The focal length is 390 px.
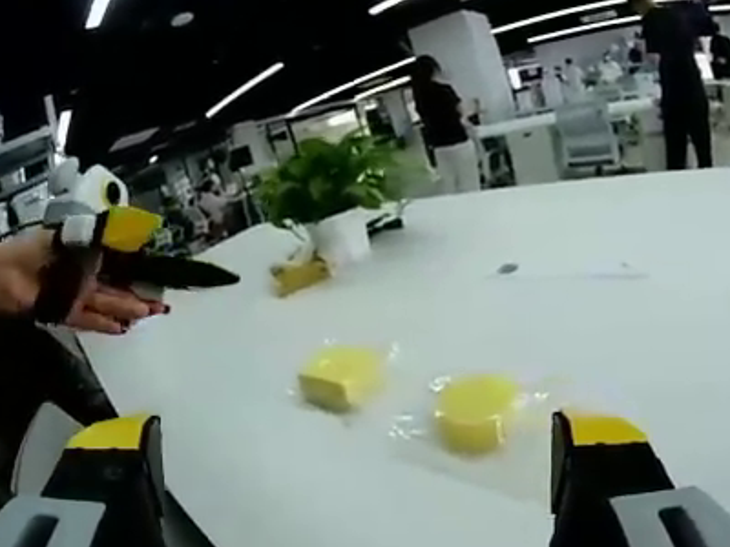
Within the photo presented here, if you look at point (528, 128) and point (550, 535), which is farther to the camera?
point (528, 128)

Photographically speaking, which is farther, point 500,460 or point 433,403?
point 433,403

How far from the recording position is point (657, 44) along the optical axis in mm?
1689

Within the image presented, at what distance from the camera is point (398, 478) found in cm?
32.7

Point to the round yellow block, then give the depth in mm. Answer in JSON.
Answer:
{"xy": [475, 412], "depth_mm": 326}

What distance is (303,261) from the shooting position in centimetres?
90.0

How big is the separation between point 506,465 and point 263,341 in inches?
20.19

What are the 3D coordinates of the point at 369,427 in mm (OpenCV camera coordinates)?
(6, 173, 407)

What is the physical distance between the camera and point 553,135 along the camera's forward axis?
285.8 centimetres

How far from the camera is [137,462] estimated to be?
77mm

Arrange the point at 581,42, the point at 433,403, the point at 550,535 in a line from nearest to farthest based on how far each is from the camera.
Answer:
the point at 550,535, the point at 433,403, the point at 581,42

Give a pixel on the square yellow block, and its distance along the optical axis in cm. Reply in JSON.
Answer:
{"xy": [340, 374], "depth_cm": 45.6}

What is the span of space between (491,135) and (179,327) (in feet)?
10.598

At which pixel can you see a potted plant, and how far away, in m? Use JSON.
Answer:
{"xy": [340, 194], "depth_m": 0.889}

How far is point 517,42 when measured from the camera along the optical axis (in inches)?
206.79

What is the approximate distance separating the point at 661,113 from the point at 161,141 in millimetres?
6678

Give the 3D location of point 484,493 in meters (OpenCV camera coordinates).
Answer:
(0.102, 0.189, 0.279)

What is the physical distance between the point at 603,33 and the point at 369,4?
12.900 feet

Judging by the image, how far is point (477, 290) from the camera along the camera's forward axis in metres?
0.628

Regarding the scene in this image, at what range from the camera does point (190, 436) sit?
47.0 centimetres
